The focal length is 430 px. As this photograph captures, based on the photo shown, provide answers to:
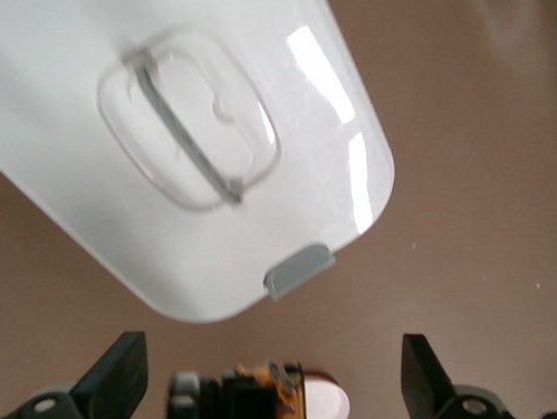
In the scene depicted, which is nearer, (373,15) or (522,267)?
(373,15)

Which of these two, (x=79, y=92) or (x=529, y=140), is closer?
(x=79, y=92)

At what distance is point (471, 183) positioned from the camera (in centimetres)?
58.1

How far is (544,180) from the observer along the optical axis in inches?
24.15

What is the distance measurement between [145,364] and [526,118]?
0.573 m

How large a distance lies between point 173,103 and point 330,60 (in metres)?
0.111

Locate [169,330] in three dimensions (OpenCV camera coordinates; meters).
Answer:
(-0.139, 0.154, 0.566)

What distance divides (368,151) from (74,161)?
212 mm

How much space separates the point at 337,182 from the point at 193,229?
11.8 cm

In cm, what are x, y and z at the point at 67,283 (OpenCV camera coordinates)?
(-23.5, 8.2, 49.7)

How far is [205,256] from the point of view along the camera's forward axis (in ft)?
1.150

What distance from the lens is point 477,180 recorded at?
0.580 meters

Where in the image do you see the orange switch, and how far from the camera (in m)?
(289, 406), 0.265 m

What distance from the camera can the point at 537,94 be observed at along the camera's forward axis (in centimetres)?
53.8

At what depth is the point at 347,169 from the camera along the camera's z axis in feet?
1.121

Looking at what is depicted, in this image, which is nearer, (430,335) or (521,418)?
(430,335)

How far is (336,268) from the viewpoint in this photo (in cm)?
58.9

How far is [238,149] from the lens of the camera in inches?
12.35
